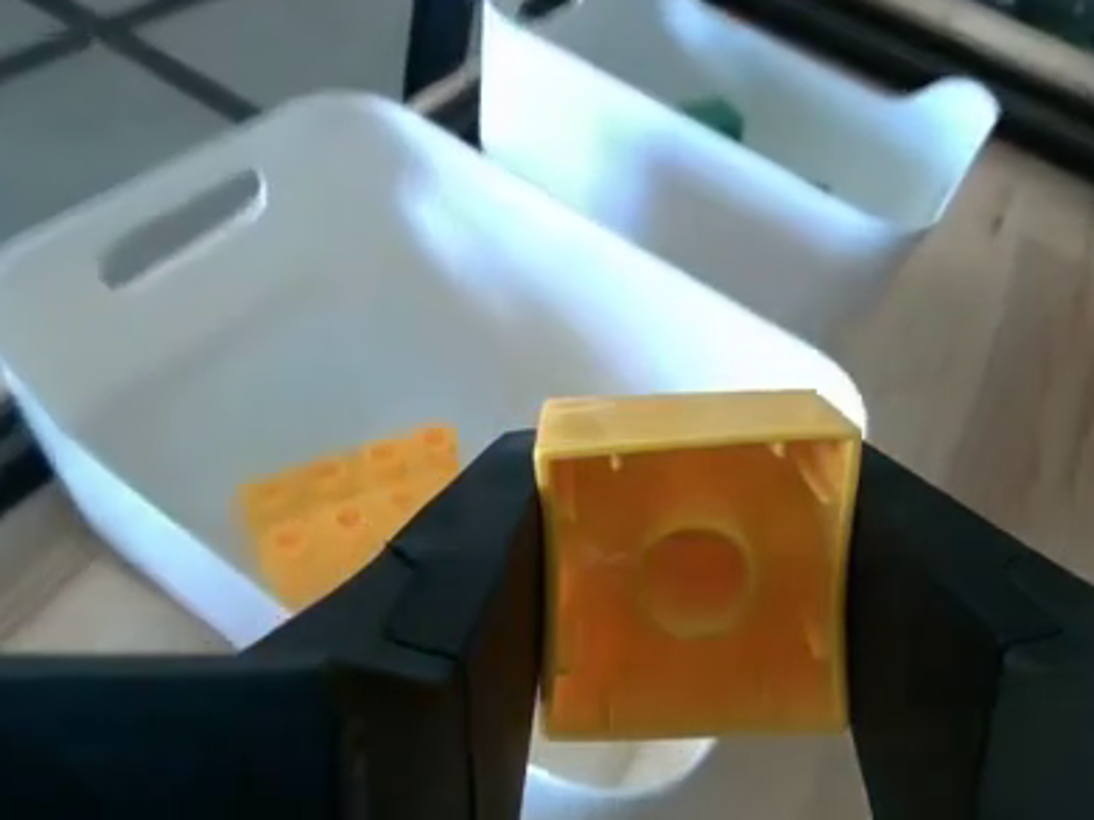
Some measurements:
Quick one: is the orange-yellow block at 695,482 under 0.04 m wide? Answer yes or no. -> yes
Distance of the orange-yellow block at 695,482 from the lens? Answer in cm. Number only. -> 8.4
